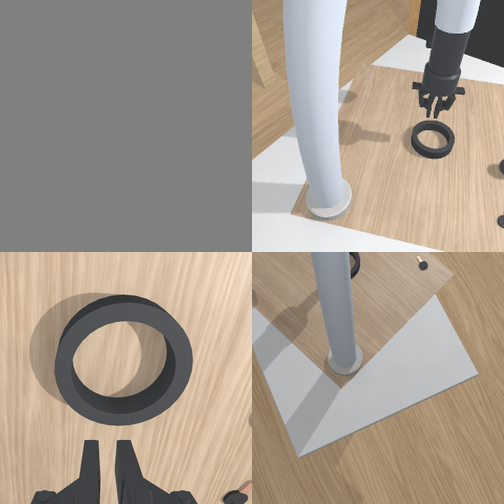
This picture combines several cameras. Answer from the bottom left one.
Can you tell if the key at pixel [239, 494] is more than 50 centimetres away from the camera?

no

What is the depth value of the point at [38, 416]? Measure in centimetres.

~23.1 centimetres

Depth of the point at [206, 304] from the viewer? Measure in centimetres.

~20.2 centimetres

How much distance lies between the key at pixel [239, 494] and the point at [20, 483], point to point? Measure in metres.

~0.241 metres

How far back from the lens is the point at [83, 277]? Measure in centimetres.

~17.9 centimetres

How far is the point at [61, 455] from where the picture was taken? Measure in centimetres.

~25.8 centimetres

